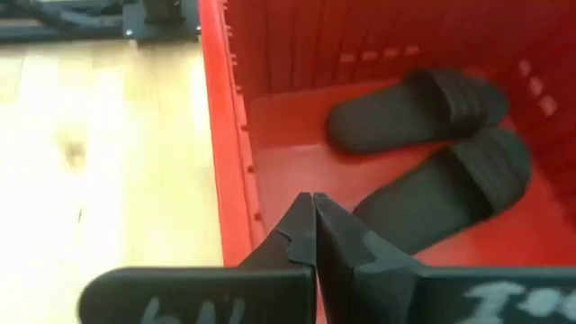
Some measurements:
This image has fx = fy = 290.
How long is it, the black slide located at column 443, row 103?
26.8 centimeters
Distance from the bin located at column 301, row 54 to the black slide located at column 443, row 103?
20.2 centimeters
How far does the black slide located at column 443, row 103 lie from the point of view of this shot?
39.0 centimeters
